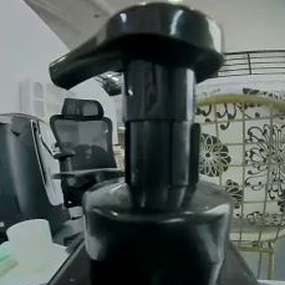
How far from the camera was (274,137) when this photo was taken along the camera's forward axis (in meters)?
0.256

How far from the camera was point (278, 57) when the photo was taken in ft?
14.906

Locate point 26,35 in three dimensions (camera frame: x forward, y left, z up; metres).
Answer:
(2.739, 1.829, 1.791)

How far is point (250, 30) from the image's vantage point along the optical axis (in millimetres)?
4637

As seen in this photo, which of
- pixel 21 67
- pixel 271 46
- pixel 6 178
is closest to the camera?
pixel 6 178

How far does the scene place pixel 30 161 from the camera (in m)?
1.356

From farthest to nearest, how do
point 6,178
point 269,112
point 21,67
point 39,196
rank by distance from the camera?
point 21,67, point 39,196, point 6,178, point 269,112

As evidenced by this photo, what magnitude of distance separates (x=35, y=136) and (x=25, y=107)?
147.7 cm

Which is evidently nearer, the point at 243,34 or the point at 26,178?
the point at 26,178

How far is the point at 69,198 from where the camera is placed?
1122 mm

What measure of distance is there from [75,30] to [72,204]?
6298 mm

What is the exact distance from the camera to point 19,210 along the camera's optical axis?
3.770 ft

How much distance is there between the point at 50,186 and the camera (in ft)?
4.942

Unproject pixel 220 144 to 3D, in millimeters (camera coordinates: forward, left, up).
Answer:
(290, -125, -1)

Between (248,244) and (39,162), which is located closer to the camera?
(248,244)

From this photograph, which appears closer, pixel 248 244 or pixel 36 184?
pixel 248 244

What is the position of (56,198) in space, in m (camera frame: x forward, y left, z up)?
(1.545, 0.770, -0.467)

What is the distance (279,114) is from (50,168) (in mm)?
1659

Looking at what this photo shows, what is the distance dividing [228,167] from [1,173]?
1.434 meters

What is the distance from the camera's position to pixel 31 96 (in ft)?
8.422

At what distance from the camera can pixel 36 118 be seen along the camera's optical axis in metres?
1.531

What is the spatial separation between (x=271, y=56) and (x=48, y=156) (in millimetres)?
5910

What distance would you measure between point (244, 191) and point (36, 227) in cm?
38.9
